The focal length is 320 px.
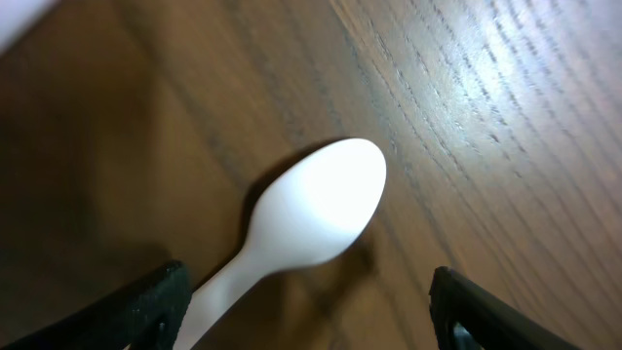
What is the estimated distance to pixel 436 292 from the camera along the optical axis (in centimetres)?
9.3

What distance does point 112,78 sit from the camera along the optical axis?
94 millimetres

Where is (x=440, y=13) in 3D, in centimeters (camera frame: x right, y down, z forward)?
(3.9, -4.9, 9.5)

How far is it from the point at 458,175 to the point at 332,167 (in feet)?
0.149

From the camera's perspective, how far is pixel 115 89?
0.311 feet

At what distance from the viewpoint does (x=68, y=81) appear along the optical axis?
0.306ft

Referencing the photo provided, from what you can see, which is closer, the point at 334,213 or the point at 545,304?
the point at 334,213

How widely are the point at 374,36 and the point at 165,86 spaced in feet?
0.215

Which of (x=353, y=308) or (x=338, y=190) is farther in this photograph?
(x=353, y=308)

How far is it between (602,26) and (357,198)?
94 mm

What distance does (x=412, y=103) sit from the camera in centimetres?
10.2

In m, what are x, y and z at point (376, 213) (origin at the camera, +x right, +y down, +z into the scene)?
(0.023, 0.013, 0.112)

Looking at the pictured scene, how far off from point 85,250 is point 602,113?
0.185 m

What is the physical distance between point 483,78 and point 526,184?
0.043 metres

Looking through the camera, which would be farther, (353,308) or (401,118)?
(353,308)

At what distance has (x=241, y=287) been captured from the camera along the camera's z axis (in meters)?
0.116

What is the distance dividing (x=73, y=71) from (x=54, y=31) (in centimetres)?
1.1

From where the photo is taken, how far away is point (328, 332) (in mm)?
126

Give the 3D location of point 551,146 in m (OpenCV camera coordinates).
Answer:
(0.084, -0.010, 0.110)

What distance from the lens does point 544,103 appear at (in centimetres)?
10.6

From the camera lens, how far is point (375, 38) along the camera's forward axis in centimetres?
9.6
